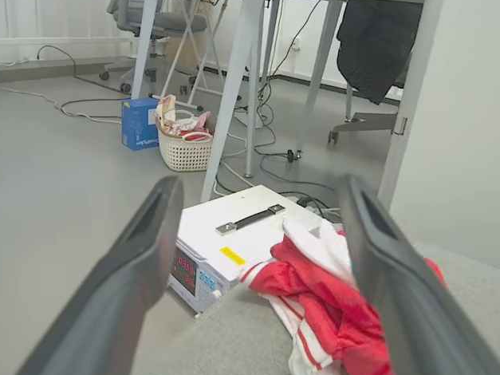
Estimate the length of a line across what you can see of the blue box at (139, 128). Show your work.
Real span ≈ 20.9 cm
Edges: (139, 99), (140, 149)
Span in pixels = √((140 − 139)² + (149 − 99)²) = 50 px
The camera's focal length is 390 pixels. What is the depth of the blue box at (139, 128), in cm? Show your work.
Distance from the camera = focal length × real span / span in pixels = 390 × 20.9 / 50 = 163.0 cm
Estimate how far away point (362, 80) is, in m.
1.704
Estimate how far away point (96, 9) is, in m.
2.764
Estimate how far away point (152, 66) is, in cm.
264.6
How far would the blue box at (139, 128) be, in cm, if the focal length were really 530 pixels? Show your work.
Distance from the camera = focal length × real span / span in pixels = 530 × 20.9 / 50 = 221.5 cm
